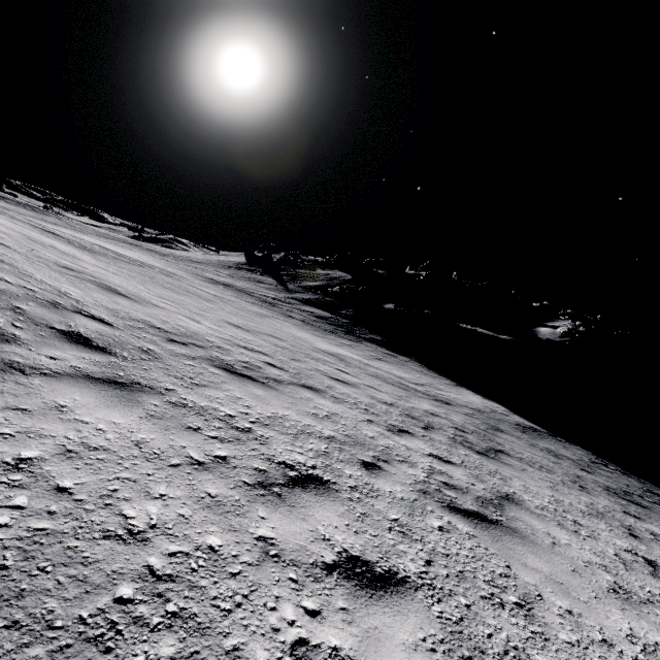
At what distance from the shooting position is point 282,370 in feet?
25.4

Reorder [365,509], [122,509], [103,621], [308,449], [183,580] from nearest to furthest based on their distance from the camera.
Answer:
[103,621], [183,580], [122,509], [365,509], [308,449]

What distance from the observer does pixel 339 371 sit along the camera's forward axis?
11227 millimetres

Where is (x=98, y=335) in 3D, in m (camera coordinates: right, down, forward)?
(-3.14, 0.08, 4.48)

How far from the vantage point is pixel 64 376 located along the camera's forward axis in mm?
3139

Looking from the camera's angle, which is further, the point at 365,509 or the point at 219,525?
the point at 365,509

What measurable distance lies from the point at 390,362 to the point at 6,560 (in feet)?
62.5

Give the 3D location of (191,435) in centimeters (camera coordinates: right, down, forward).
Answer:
(-130, 99, 309)

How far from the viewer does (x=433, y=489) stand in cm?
440

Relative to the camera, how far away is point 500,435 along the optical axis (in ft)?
39.1

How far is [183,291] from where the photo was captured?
14.5 metres

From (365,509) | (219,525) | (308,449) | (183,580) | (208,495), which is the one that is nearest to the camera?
(183,580)

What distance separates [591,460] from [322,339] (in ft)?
44.6

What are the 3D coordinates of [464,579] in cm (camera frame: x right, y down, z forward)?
(111, 206, 273)

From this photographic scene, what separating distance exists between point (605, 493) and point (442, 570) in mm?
9840

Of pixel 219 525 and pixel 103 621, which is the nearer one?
pixel 103 621

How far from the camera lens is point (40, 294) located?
186 inches

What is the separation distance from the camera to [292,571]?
2043 mm

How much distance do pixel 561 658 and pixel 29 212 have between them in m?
48.8

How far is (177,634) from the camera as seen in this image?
1.43m

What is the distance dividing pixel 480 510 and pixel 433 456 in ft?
5.49

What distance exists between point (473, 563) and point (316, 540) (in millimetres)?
1654

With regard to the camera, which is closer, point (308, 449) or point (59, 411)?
point (59, 411)
